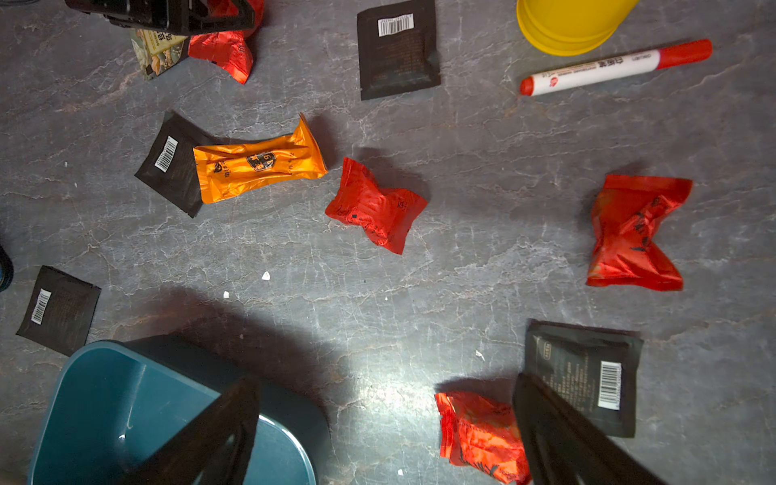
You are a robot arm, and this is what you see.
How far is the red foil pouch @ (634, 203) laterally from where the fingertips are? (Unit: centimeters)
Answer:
right by 19.4
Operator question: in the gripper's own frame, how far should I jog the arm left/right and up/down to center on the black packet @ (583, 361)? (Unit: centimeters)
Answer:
right by 16.9, then down by 10.3
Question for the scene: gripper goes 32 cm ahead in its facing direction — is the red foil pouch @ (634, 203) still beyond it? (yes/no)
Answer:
no
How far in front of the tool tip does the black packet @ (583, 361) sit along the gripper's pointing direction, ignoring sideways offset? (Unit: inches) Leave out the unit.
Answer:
4.0
